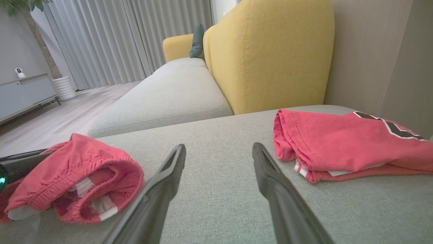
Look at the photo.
Weighing the yellow backrest near (271, 57) against the point at (381, 124) for camera distance, the nearer is the point at (381, 124).
From the camera's viewpoint, the farther of the point at (32, 49) and the garment near (74, 169) is the point at (32, 49).
The distance from the camera to the point at (355, 159) is 21 centimeters.
